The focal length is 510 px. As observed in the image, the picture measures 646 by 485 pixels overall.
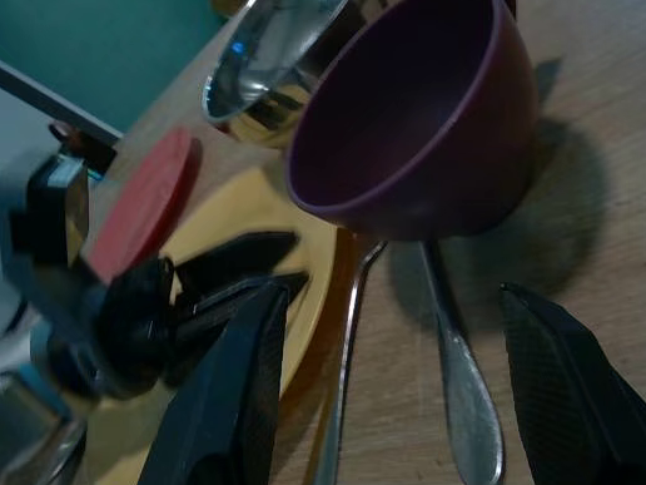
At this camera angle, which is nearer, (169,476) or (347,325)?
(169,476)

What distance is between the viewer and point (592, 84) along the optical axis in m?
0.199

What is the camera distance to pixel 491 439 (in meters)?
0.164

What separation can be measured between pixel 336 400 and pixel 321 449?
0.069 feet

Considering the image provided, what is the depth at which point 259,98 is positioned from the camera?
254 mm

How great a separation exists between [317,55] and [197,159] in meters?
0.345

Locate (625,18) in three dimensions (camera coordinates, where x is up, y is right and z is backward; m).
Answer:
(0.091, 0.123, -0.201)

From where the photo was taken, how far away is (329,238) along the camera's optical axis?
267 mm

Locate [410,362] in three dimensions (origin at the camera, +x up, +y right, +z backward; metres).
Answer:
(-0.049, 0.036, -0.207)

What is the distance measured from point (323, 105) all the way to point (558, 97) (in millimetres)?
100

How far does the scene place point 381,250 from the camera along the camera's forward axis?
250 mm

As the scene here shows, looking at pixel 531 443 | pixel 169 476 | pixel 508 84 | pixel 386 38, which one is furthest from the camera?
pixel 386 38

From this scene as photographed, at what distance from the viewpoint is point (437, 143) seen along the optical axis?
0.466ft

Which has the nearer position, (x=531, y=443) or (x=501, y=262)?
(x=531, y=443)

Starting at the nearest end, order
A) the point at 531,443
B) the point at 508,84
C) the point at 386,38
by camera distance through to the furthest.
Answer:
the point at 531,443 → the point at 508,84 → the point at 386,38

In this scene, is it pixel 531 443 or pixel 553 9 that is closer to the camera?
pixel 531 443

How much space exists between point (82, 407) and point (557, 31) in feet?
1.049

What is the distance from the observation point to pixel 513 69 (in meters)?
0.151

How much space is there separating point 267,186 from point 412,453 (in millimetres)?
220

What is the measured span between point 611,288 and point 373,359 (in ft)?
0.334

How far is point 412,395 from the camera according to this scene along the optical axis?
199mm

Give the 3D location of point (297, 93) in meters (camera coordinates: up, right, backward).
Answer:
(0.074, -0.013, -0.250)

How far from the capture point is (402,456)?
190 millimetres
